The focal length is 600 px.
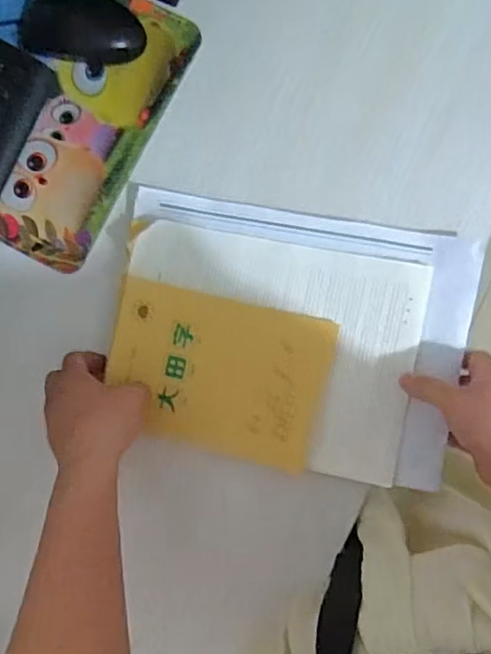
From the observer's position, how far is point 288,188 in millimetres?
542

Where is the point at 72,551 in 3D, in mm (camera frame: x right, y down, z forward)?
(-109, 141, 364)

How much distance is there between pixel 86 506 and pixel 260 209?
0.949 ft

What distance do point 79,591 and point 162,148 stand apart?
1.238ft

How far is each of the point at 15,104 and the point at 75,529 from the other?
1.285ft

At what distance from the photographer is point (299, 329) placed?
0.50 meters

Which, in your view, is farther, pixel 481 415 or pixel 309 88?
pixel 309 88

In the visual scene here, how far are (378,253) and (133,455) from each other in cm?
26.7

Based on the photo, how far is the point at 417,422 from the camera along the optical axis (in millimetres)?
500

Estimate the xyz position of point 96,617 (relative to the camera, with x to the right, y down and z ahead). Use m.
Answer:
(-0.092, 0.179, 0.355)

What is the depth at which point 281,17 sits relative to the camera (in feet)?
1.80

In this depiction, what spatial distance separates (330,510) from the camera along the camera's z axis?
49.3cm

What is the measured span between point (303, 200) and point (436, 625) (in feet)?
1.16

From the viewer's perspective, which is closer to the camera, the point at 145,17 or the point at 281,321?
the point at 281,321

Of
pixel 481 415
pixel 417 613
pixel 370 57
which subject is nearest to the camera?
pixel 417 613

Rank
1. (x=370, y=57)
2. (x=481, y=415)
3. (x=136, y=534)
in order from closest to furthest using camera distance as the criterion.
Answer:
(x=481, y=415) → (x=136, y=534) → (x=370, y=57)

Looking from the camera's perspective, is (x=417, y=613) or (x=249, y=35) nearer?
(x=417, y=613)

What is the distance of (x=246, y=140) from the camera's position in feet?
1.80

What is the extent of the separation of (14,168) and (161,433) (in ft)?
0.92

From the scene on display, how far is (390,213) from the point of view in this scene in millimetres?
537

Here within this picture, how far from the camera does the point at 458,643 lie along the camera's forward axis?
32.3cm

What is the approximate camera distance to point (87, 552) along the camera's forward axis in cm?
37.2

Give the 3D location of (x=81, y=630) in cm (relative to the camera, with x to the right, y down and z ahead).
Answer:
(-9.8, 18.1, 34.3)
